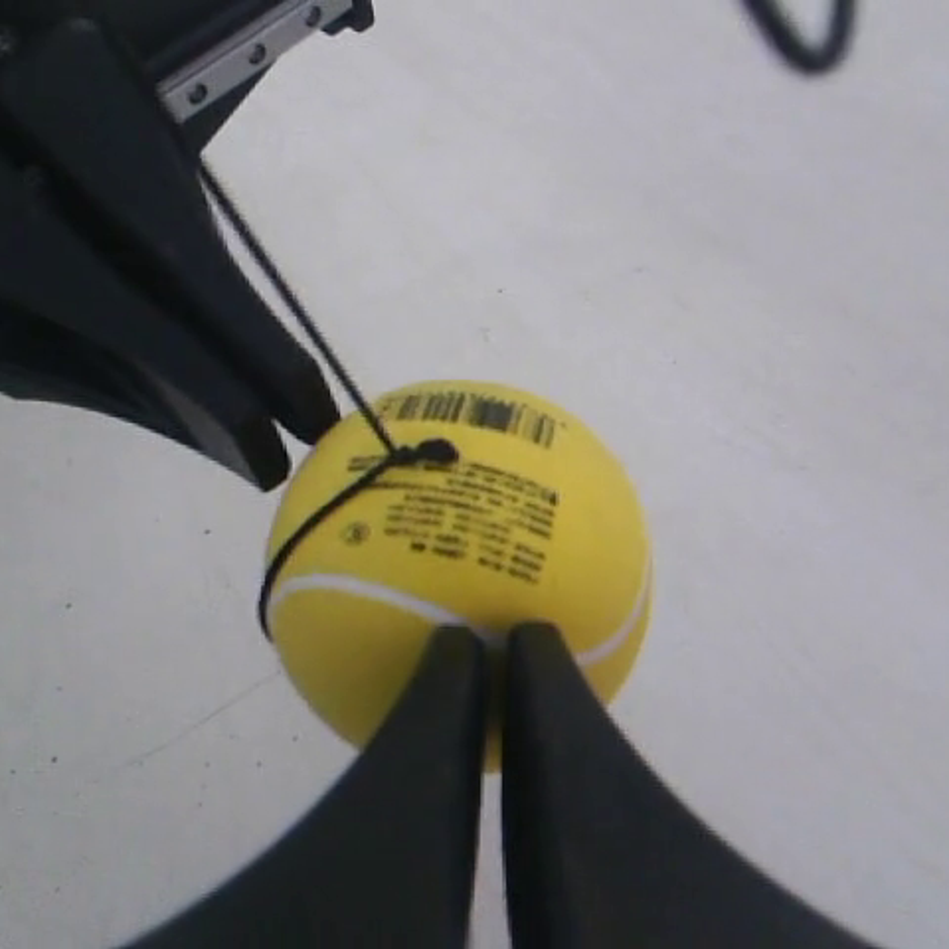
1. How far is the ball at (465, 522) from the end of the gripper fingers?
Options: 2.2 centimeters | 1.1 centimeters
2.2 centimeters
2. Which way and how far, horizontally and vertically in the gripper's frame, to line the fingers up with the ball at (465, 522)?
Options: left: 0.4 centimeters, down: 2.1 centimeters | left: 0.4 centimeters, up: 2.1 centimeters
left: 0.4 centimeters, up: 2.1 centimeters
